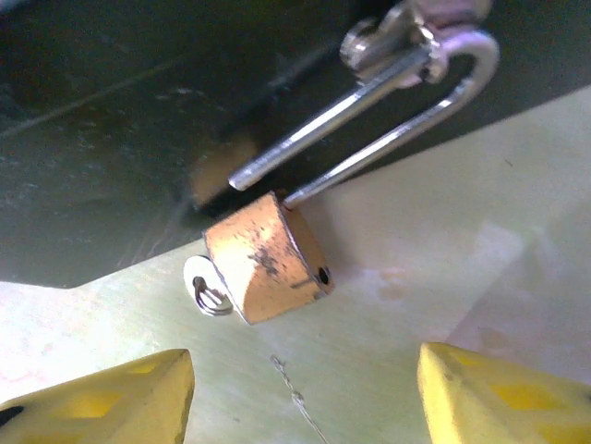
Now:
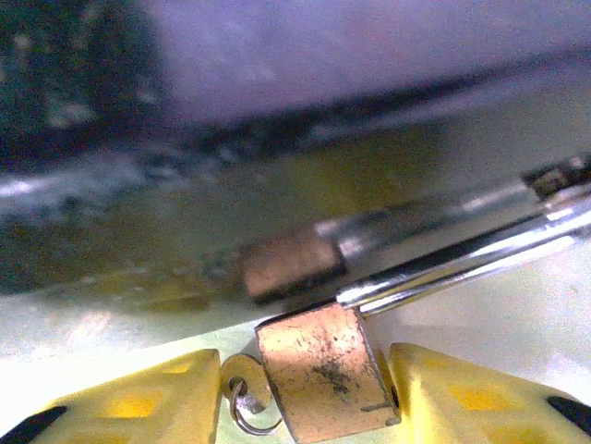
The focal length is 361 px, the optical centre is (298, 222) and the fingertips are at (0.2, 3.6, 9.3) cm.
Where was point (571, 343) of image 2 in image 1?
[502, 213]
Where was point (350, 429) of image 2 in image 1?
[286, 306]
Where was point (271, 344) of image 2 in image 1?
[215, 241]
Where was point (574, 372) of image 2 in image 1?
[504, 238]
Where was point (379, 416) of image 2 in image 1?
[307, 291]
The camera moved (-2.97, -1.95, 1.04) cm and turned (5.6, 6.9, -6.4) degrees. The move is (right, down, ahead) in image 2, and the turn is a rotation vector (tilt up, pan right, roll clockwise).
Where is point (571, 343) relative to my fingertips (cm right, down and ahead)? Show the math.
Match in image 1: (502, 213)
Lens distortion: small
With the camera's turn undone = (502, 213) rotated by (-5.6, -6.9, 6.4) degrees = (447, 267)
Shift in x = 447 − 571 = -124 px
Pixels from centre = 447 − 298 = 149 px
Depth = (focal length × move right − pixels from centre × move ahead) ÷ shift = (361 × (-2.97) − 149 × 1.04) ÷ (-124) = (-1072.17 − 154.96) ÷ (-124) = -1227.13 ÷ (-124) = 9.9 cm
Right of the camera ≈ 7.6 cm
Down from the camera ≈ 3.3 cm
Offset = (right, down, depth) − fingertips = (7.6, 3.3, 9.9) − (0.2, 3.6, 9.3) = (7.4, -0.3, 0.6) cm
Would closing now pinch that exact spot? no
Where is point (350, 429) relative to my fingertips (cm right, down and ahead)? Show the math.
Match in image 1: (286, 306)
Lens distortion: small
With the camera's turn undone = (286, 306) rotated by (-5.6, -6.9, 6.4) degrees = (229, 341)
Shift in x = 229 − 350 = -121 px
Pixels from centre = 229 − 298 = -69 px
Depth = (focal length × move right − pixels from centre × move ahead) ÷ shift = (361 × (-2.97) − (-69) × 1.04) ÷ (-121) = (-1072.17 − (-71.76)) ÷ (-121) = -1000.41 ÷ (-121) = 8.3 cm
Right of the camera = (x − centre x) × depth ÷ focal length = (350 − 298) × 8.3 ÷ 361 = 1.2 cm
Down from the camera = (y − centre y) × depth ÷ focal length = (429 − 222) × 8.3 ÷ 361 = 4.8 cm
Offset = (right, down, depth) − fingertips = (1.2, 4.8, 8.3) − (0.2, 3.6, 9.3) = (1.0, 1.2, -1.0) cm
Would closing now pinch that exact spot? yes
